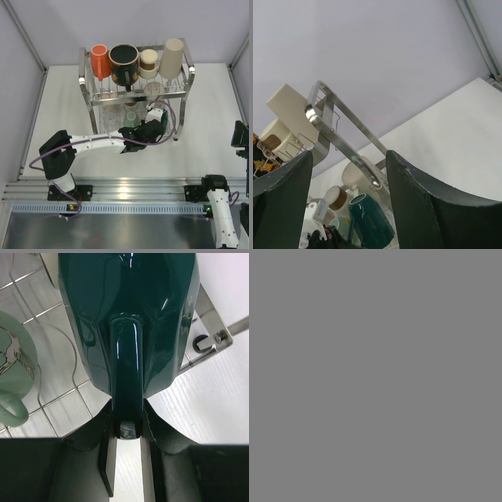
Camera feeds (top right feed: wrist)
Centering the tool tip on the teal mug at column 372, row 220 calls for a sideways translation of 2 in to the right.
The remaining forward travel before the fingers are even with the teal mug at column 372, row 220 is 2 in.
